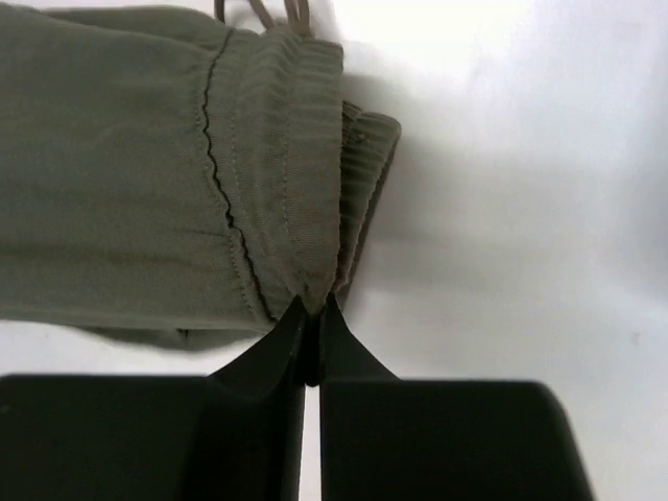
Question: What distance separates the waistband at (292, 177) from the camera? Answer in m.
Answer: Estimated at 0.155 metres.

Question: From where the camera stands, is point (347, 38) or point (293, 239) closer?
Answer: The closer one is point (293, 239).

Question: Estimate how far from the lens point (81, 224) is. Answer in m.
Answer: Maybe 0.200 metres.

